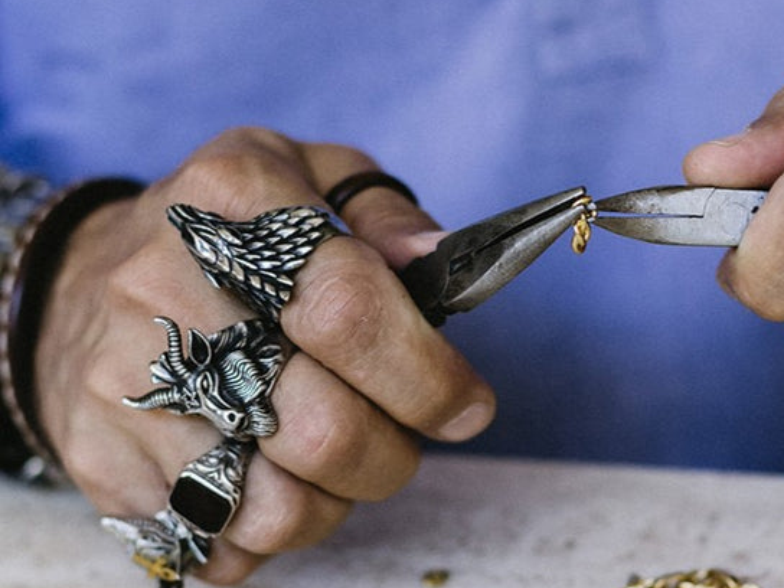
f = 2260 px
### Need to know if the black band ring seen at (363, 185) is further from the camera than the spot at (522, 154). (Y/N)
N.

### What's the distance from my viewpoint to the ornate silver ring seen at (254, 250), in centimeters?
49.2

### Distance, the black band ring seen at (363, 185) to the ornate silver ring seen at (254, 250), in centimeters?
6.2

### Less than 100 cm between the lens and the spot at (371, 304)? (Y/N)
Y.

